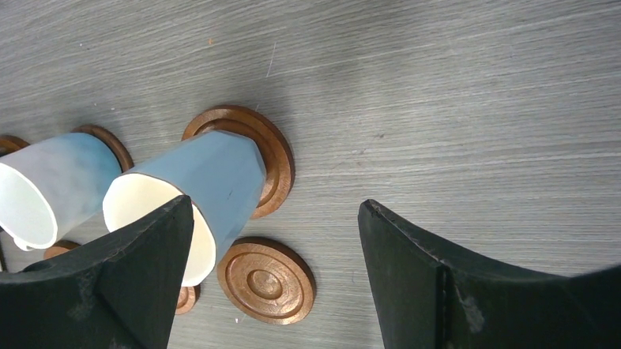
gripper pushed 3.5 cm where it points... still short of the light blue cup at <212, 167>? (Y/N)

Y.

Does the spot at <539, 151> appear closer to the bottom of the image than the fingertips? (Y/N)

N.

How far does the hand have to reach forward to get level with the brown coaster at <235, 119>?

13.1 cm.

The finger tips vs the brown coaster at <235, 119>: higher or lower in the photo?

Lower.

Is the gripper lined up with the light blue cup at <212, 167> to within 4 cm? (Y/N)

N.

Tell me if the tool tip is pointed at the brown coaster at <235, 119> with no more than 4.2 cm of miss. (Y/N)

N.

